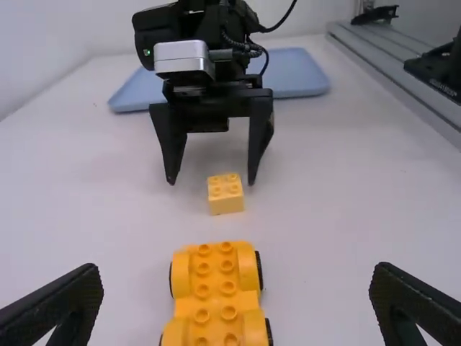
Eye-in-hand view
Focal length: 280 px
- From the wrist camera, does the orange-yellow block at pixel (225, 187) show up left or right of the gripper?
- Left
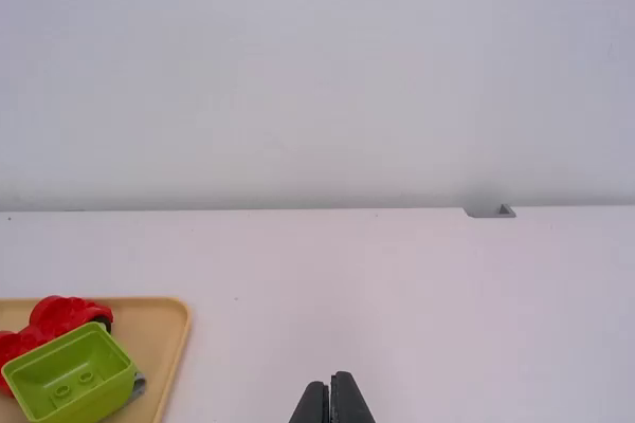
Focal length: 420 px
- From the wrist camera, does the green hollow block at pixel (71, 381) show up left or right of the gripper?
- Left
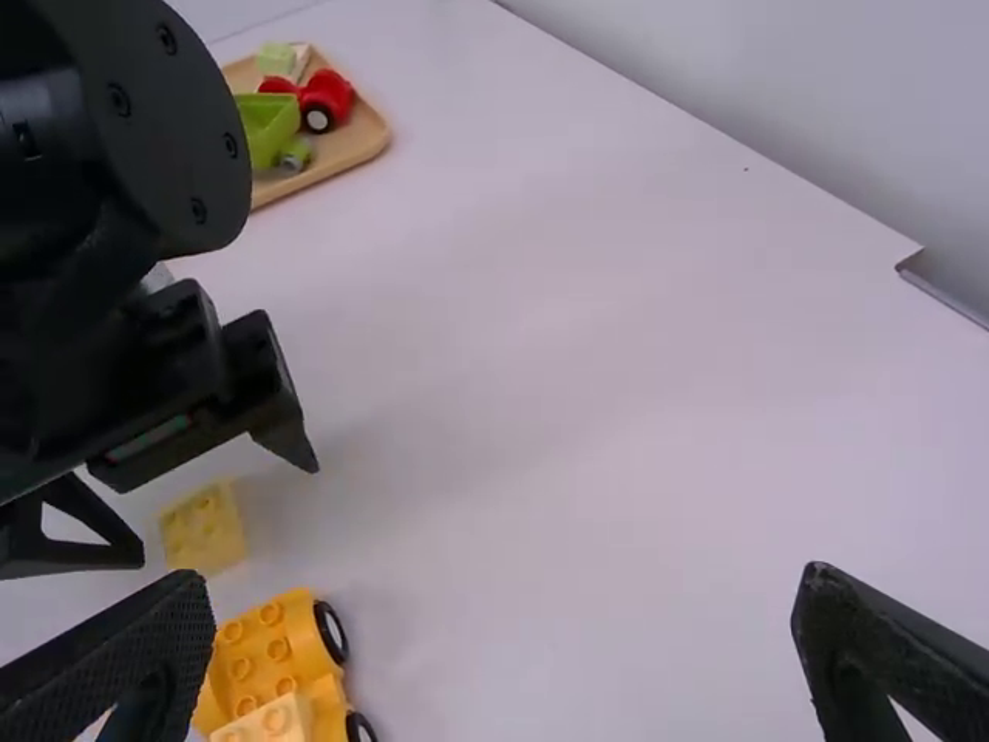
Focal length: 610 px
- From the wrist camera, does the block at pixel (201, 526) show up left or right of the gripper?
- Left
